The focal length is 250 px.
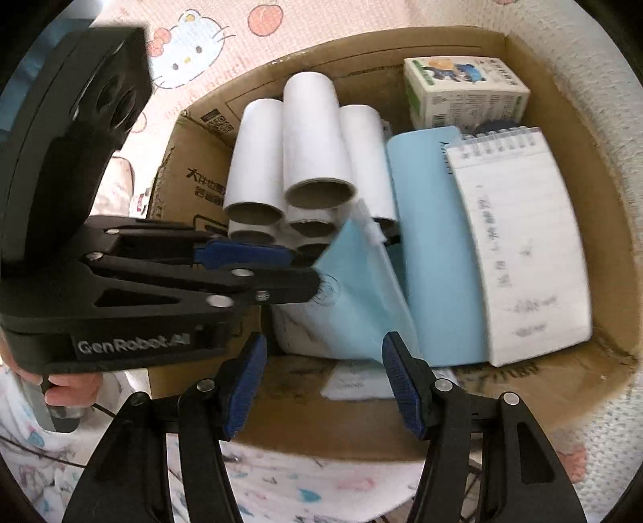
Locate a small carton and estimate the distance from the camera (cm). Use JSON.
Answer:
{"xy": [466, 89], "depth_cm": 9.8}

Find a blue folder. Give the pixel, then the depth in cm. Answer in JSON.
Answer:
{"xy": [438, 250], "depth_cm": 12.7}

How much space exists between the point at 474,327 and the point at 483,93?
14.0cm

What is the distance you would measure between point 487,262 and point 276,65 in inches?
7.33

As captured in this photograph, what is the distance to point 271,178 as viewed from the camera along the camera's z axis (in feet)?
0.486

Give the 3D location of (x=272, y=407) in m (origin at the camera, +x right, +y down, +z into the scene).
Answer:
(-0.032, 0.086, 0.138)

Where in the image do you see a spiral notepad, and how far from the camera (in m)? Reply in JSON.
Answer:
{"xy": [527, 258], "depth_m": 0.094}

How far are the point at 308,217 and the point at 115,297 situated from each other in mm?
122

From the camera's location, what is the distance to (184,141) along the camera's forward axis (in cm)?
16.7

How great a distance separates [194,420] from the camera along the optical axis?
0.053 m

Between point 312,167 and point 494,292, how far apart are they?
11.7cm

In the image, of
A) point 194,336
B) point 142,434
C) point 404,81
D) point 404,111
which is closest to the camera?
point 142,434

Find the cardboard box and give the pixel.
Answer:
(571,133)

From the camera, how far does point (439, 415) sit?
0.214ft

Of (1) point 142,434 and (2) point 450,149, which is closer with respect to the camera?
(1) point 142,434

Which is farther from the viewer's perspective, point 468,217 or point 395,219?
point 395,219

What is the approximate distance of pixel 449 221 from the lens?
123 mm

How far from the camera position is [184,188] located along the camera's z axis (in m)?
0.172

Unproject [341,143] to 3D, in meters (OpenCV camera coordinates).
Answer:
(0.011, -0.079, 0.135)

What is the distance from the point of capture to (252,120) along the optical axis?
0.500 feet

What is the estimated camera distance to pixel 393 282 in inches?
5.17
